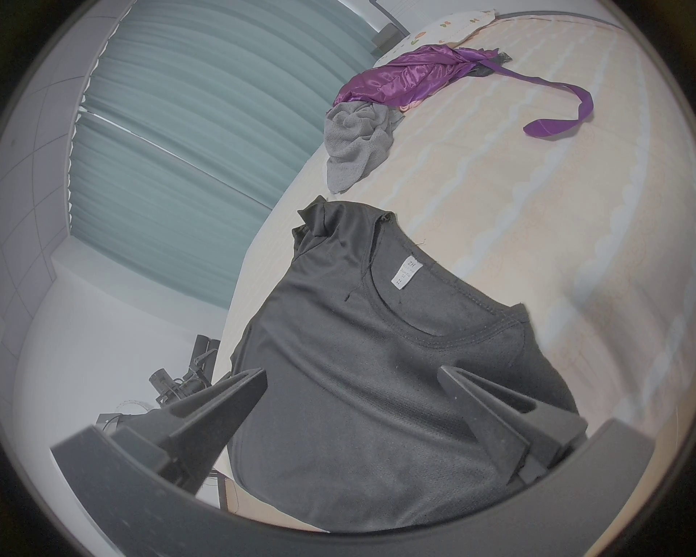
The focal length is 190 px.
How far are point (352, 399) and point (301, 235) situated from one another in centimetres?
33.2

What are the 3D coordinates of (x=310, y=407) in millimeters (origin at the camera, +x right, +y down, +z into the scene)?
(-42, 148, 188)

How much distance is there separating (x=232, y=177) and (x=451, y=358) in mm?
1792

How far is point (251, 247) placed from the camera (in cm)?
129.2

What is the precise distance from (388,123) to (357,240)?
302 mm

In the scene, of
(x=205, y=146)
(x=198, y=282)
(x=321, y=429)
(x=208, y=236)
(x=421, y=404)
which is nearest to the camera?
(x=421, y=404)

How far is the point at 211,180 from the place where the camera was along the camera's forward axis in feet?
4.107

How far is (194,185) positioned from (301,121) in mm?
1042

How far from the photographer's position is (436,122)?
0.761 ft

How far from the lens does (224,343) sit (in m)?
0.768

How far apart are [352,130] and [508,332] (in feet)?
1.247

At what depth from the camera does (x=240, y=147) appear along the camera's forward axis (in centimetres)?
114.7

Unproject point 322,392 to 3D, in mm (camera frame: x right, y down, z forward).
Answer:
(-27, 124, 184)

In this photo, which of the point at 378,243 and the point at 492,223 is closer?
the point at 492,223

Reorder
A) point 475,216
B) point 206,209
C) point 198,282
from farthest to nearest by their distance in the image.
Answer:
point 198,282 → point 206,209 → point 475,216

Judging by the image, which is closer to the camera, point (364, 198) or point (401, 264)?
point (401, 264)

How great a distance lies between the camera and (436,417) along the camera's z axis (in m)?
0.099

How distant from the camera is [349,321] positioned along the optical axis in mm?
199

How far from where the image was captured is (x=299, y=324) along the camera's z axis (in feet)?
0.911

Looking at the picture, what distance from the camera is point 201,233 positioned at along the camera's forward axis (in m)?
1.552

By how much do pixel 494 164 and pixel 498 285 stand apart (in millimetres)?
125

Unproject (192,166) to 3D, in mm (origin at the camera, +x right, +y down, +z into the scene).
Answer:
(-1277, -923, 1120)
